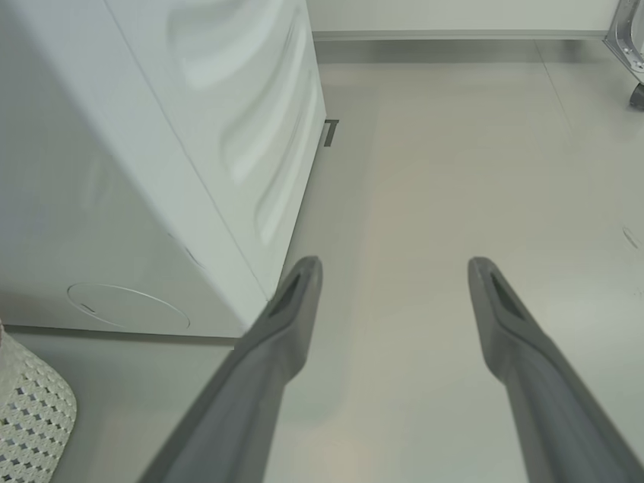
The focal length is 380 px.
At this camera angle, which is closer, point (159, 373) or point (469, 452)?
point (469, 452)

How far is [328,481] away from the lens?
332 mm

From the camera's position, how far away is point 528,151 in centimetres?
61.4

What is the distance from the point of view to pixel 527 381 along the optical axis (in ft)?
0.23

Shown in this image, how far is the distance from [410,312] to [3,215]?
0.37 meters

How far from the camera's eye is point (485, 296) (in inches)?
3.84

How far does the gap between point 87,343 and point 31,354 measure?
9.8 centimetres

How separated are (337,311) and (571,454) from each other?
406 mm

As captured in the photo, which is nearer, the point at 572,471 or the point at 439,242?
the point at 572,471

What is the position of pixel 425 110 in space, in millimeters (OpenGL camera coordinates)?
(206, 266, -751)

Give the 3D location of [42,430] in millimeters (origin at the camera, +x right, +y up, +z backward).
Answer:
(-255, -174, -365)

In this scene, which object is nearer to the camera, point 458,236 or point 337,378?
point 337,378

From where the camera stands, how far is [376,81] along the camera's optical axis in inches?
34.18

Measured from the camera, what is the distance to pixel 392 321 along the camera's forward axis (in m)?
0.43

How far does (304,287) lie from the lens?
0.328 feet

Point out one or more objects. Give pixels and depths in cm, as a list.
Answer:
- caster (642, 95): 64.0 cm
- white washing machine (121, 151): 23.4 cm

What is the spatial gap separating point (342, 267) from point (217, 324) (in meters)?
0.18

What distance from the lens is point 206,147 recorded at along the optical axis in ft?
1.04
